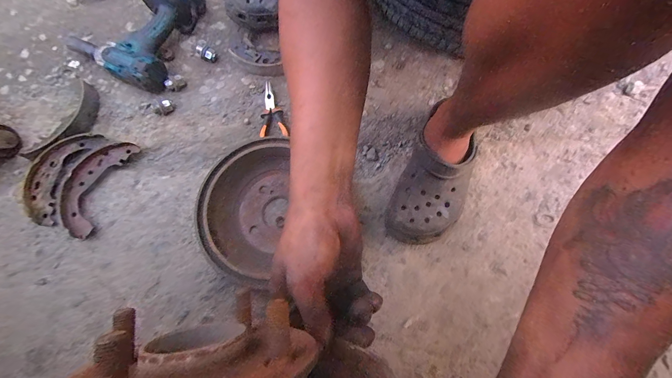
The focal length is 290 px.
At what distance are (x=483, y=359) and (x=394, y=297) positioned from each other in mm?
160

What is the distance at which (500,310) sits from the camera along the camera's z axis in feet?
1.50

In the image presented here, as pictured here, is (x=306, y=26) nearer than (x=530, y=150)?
Yes

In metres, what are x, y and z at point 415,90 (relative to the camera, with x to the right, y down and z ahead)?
(0.156, -0.194, 0.562)

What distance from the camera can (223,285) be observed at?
0.47 m

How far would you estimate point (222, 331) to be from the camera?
45.3cm

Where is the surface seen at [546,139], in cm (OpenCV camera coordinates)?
(39.1, -9.2, 53.2)

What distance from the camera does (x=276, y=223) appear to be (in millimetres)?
485

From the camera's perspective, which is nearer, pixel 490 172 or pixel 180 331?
pixel 180 331

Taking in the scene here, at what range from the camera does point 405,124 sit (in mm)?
544

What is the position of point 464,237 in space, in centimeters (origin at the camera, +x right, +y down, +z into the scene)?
(21.7, 8.1, 48.4)

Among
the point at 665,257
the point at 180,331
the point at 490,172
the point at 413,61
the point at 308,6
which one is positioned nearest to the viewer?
the point at 665,257

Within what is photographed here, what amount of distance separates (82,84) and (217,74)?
0.26 m

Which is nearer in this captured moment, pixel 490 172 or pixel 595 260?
pixel 595 260

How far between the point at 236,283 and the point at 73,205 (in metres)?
0.30

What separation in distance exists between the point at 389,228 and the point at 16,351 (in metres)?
0.61

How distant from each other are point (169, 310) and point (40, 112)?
1.540 feet

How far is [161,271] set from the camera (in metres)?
0.47

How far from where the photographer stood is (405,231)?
0.44 meters

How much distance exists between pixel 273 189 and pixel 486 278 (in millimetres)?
387

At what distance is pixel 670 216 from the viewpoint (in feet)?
0.56

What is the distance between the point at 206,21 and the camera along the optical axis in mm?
600

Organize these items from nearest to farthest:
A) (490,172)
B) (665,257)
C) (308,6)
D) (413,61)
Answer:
(665,257), (308,6), (490,172), (413,61)
